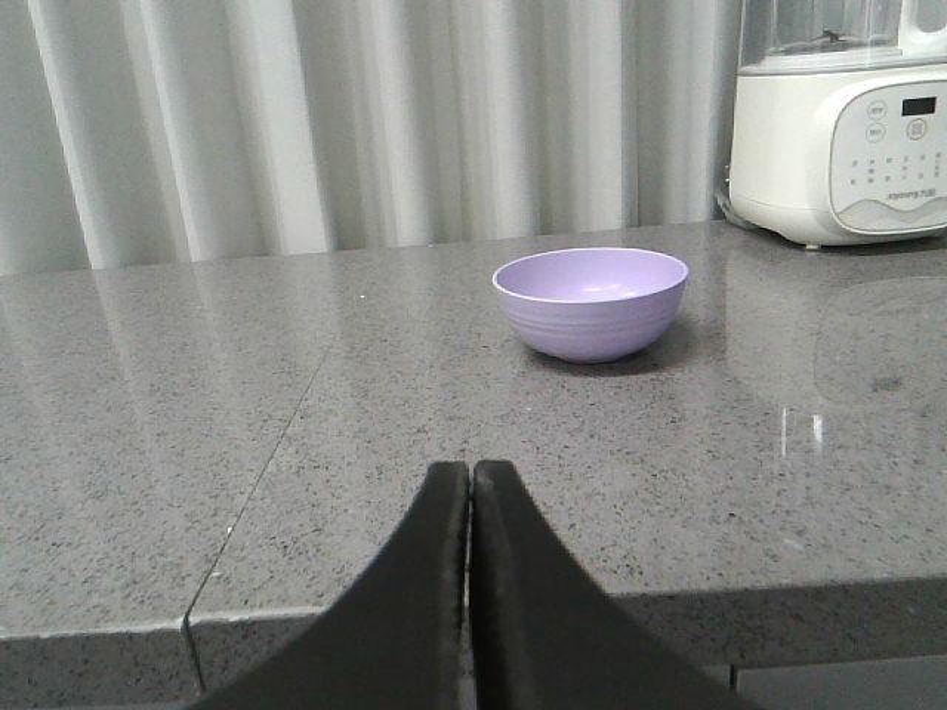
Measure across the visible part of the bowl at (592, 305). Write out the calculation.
Real size ≈ 11.5 cm
Endpoints: (502, 305), (678, 305)
Size in pixels = 678 - 502 = 176 px
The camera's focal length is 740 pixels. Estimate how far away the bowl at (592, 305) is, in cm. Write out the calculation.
Depth = focal length × real size / size in pixels = 740 × 11.5 / 176 = 48.4 cm
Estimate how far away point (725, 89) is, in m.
0.852
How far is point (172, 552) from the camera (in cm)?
34.7
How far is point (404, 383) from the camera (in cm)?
50.9
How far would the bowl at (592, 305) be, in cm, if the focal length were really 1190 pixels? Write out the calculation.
Depth = focal length × real size / size in pixels = 1190 × 11.5 / 176 = 77.8 cm
